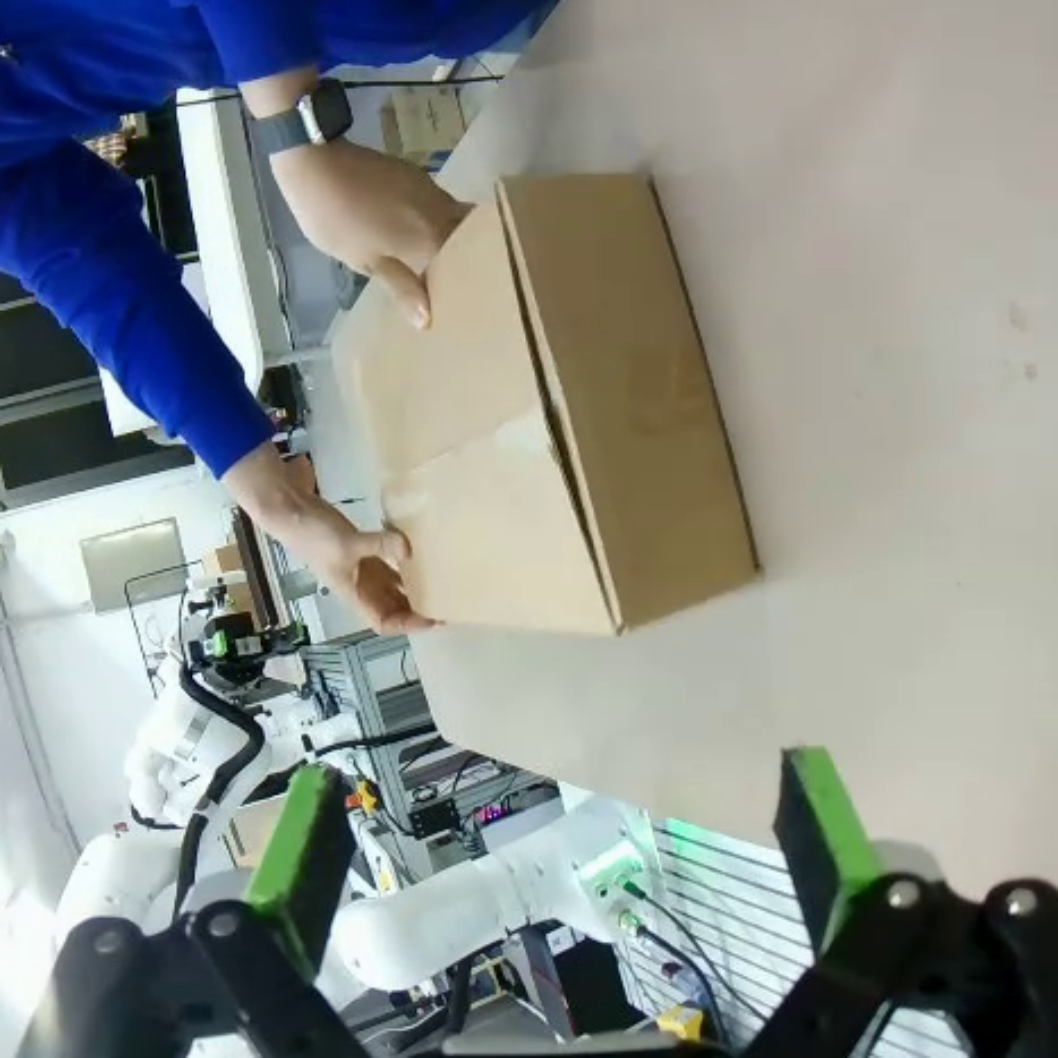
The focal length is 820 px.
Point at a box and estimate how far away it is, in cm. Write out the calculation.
Location: (549, 442)
Opposite edges: (476, 208), (604, 634)
Size in pixels = √((604 − 476)² + (634 − 208)²) = 445 px
True size ≈ 24.7 cm
Depth = focal length × true size / size in pixels = 820 × 24.7 / 445 = 45.5 cm
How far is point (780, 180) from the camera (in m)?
0.369
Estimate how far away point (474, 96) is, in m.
2.303
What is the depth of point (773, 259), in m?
0.391
